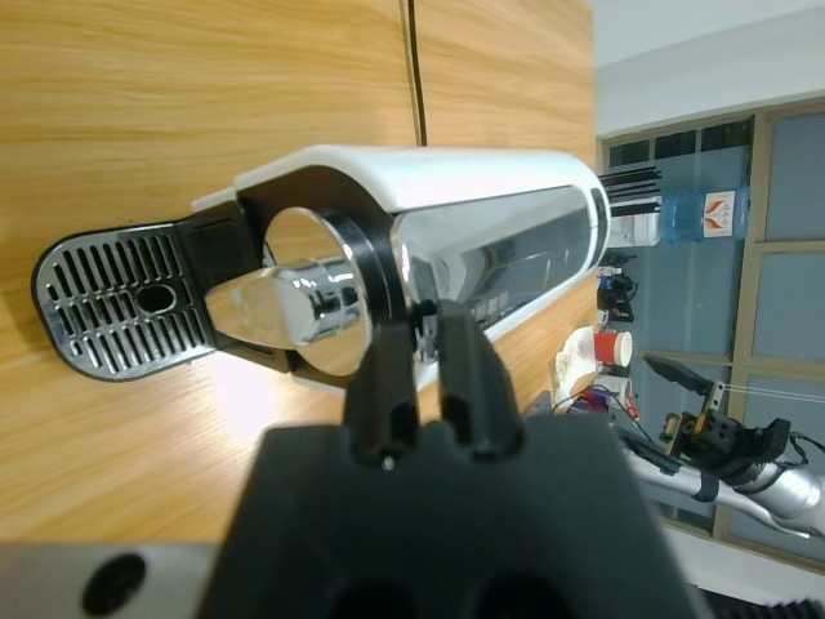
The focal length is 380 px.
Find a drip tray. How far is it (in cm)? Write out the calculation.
Location: (124, 319)
Edge pixels: (92, 233), (146, 374)
Size in pixels = √((146 − 92)² + (374 − 233)²) = 151 px
Real size ≈ 8.2 cm
Distance = focal length × real size ÷ size in pixels = 380 × 8.2 ÷ 151 = 20.6 cm
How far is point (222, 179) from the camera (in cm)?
27.3
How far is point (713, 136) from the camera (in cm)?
169.5
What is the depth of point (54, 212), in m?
0.207
